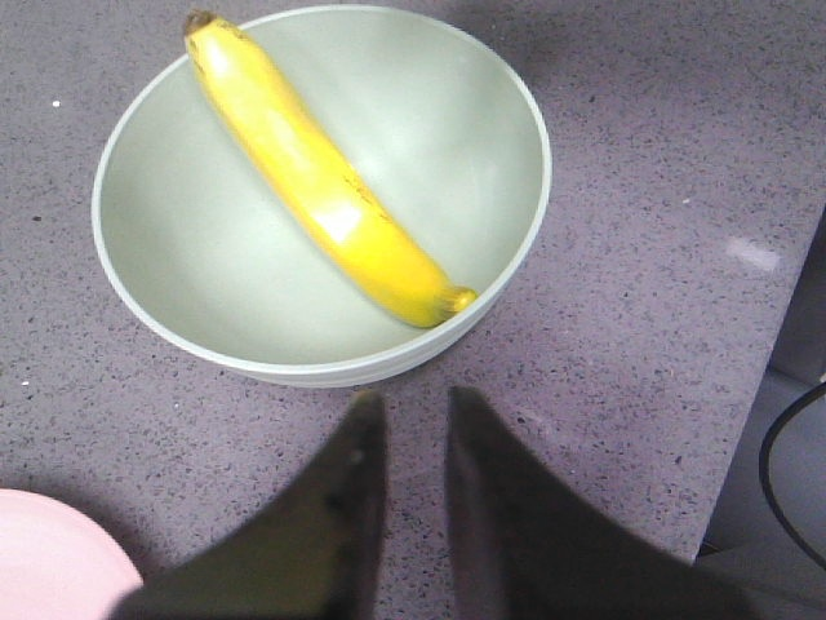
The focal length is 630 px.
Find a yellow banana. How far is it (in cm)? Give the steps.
Location: (324, 194)
Endpoints: (281, 202), (339, 151)
Size in the image = sqrt((339 - 281)^2 + (202 - 151)^2) = 77 px
True size: about 3.8 cm
Depth = focal length * true size / size in the image = 630 * 3.8 / 77 = 31.1 cm
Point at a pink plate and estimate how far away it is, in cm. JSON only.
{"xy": [52, 568], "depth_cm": 27.6}
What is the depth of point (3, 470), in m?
0.305
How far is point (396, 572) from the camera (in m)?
0.280
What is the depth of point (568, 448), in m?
0.302
